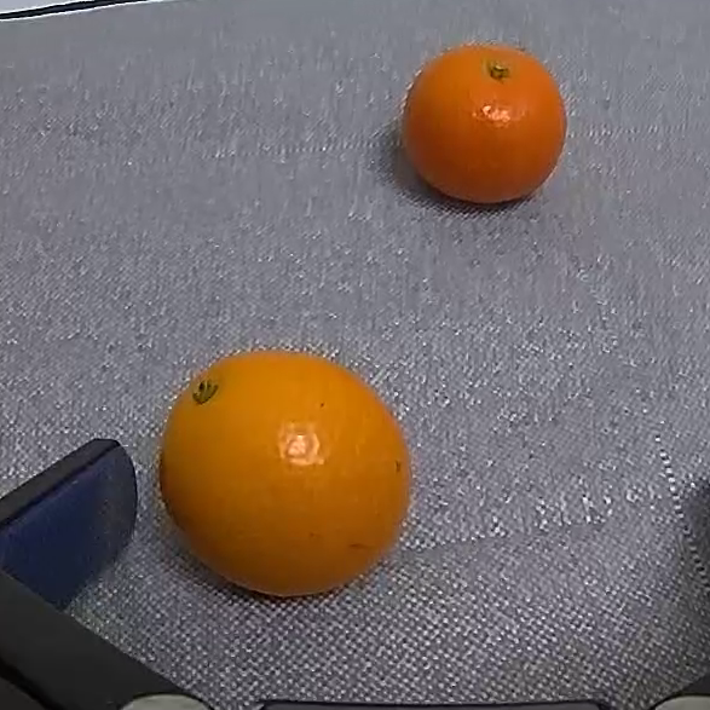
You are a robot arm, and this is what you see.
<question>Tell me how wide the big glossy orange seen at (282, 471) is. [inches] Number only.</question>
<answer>1.5</answer>
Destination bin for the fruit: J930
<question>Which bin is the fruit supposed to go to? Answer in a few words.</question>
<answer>Bin J930</answer>
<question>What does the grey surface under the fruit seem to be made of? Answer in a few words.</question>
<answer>Woven fabric</answer>
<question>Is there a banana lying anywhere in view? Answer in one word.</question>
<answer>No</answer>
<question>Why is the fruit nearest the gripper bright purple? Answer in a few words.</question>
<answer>It's yellowish orange, not purple</answer>
